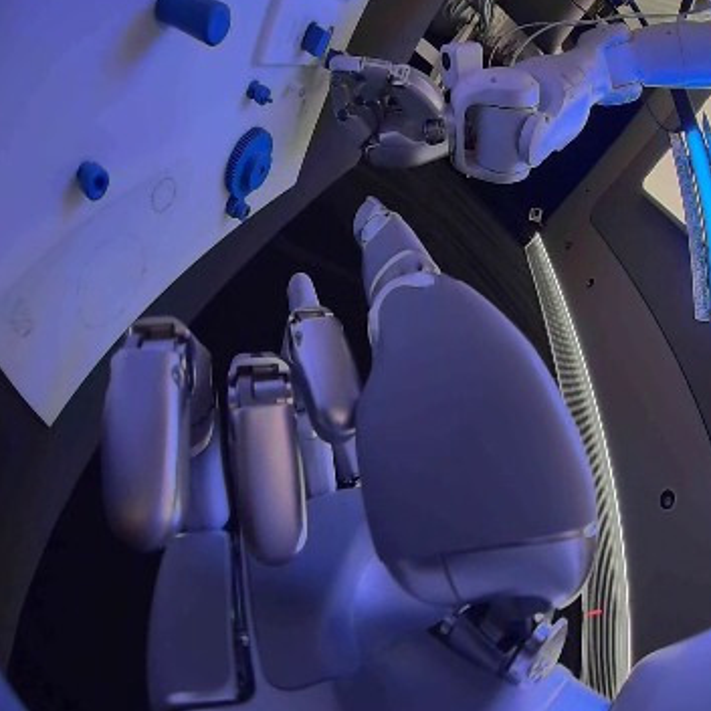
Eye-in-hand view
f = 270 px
* **est. distance point (194,318) to point (518,267) (meters):** 2.5
* **point (194,318) compared to point (556,249), nearer:** point (194,318)
* **depth excess of point (552,251) over point (259,209) (meters):** 1.7
* **point (518,267) rearward offset from point (582,332) (meters):** 0.7
* **camera-to-point (489,205) distance (meters):** 2.3
* **3D distance between point (489,205) and point (259,209) (meters):** 2.6
